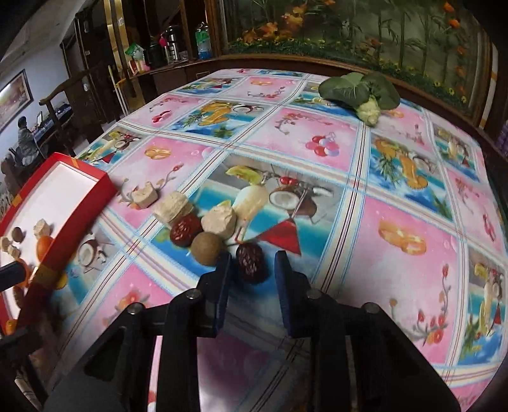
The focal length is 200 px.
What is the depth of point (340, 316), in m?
0.06
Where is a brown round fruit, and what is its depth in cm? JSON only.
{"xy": [206, 247], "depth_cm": 12.2}
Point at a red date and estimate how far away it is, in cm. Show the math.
Location: (185, 229)
Edges: (173, 244), (198, 216)
Size in pixels = √((198 - 173)² + (244 - 216)²) = 38 px
Physical size ≈ 2.7 cm
Depth = focal length · physical size / size in pixels = 200 · 2.7 / 38 = 14.2 cm
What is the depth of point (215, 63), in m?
1.07
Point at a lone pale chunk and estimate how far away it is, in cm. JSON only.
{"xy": [144, 196], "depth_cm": 15.9}
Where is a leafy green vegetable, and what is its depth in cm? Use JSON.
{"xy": [362, 90], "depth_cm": 22.4}
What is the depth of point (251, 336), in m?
0.10
